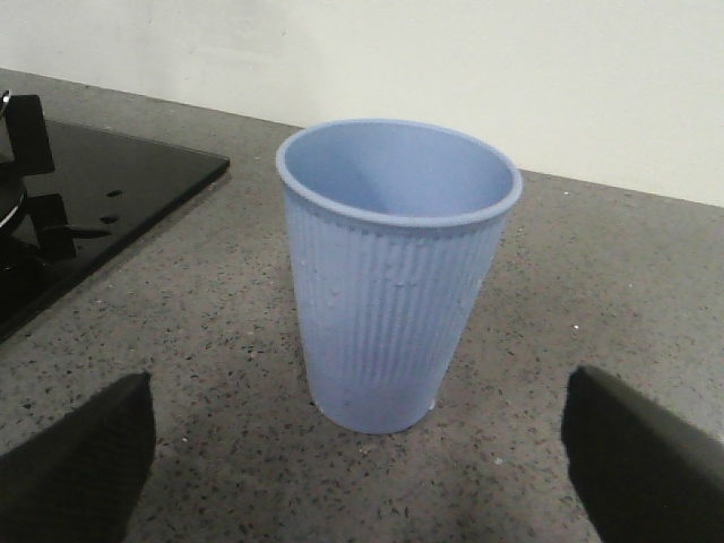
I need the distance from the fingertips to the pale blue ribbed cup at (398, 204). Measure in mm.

Something like 119 mm.

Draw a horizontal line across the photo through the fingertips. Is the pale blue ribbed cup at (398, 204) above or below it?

In the photo, the pale blue ribbed cup at (398, 204) is above the fingertips.

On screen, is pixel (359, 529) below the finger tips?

Yes.

